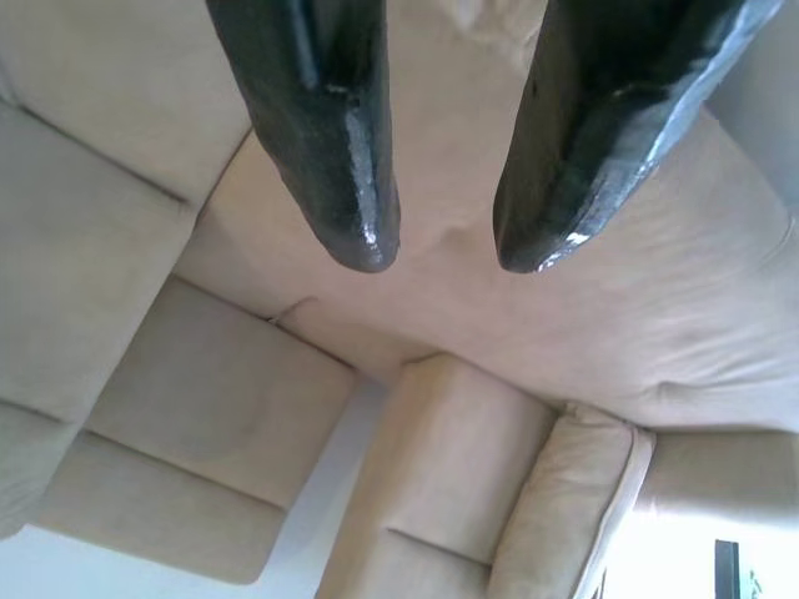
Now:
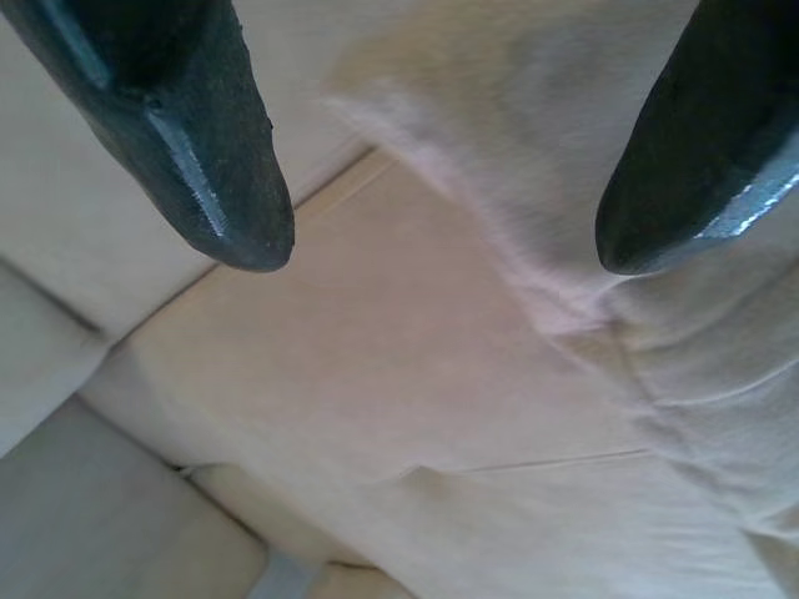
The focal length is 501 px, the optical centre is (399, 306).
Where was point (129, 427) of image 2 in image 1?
[223, 291]
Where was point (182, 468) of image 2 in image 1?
[271, 318]
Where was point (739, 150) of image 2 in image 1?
on the gripper
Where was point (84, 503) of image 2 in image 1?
[208, 354]
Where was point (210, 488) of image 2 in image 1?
[296, 327]
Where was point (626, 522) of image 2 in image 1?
hidden
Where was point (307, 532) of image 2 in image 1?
[379, 338]
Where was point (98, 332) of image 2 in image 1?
[185, 203]
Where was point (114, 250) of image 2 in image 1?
[189, 121]
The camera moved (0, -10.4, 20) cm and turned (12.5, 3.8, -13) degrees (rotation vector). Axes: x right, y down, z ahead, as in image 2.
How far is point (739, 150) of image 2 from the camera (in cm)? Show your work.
In image 1: it moves with the camera, so can't triangulate
Depth: about 6.3 cm
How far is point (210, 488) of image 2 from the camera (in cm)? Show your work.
In image 1: (296, 327)
Lens distortion: small
With the camera's turn undone = (296, 327) rotated by (-12.5, -3.8, 13) degrees = (243, 410)
Disparity in y = 410 - 488 = -78 px
Pixels from centre = 410 - 306 = 104 px
Depth = (focal length * move down - pixels from centre * move ahead) / disparity = (501 * (-10.4) - 104 * 20) / (-78) = (-5210.4 - 2080) / (-78) = -7290.4 / (-78) = 93.5 cm
